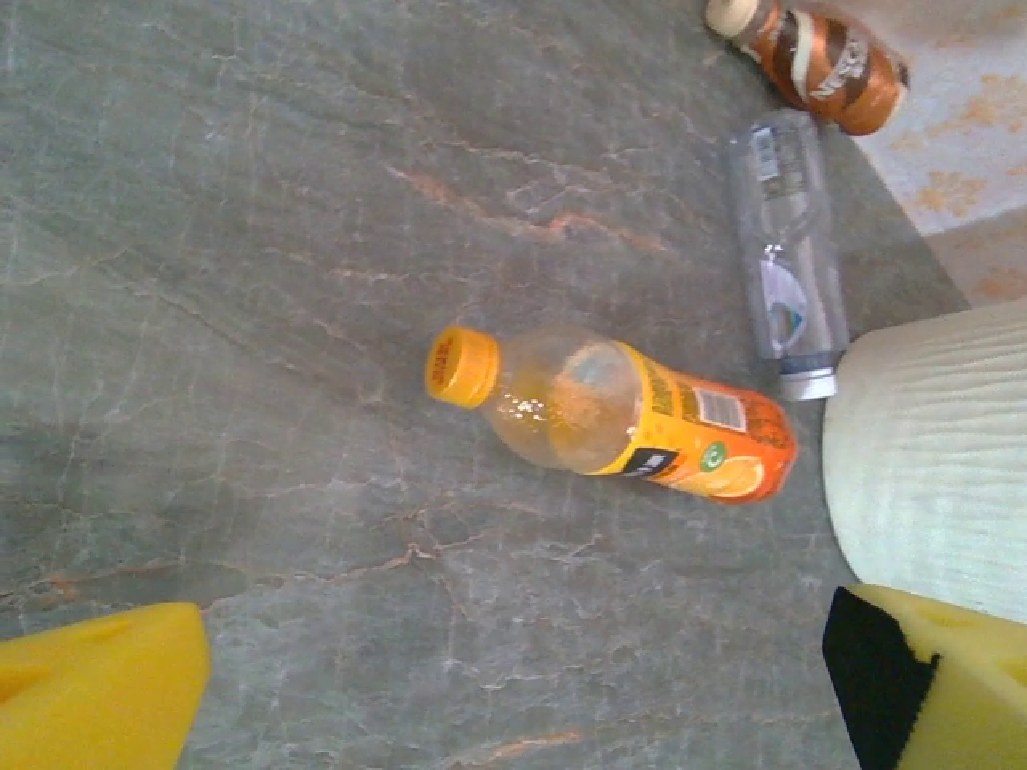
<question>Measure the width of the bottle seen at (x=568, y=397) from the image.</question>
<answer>Around 5.8 centimetres across.</answer>
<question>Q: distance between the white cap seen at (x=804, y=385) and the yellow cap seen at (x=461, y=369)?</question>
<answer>26.6 centimetres</answer>
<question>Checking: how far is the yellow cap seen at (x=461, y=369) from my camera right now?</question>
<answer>It's roughly 23.8 centimetres from the lens.</answer>
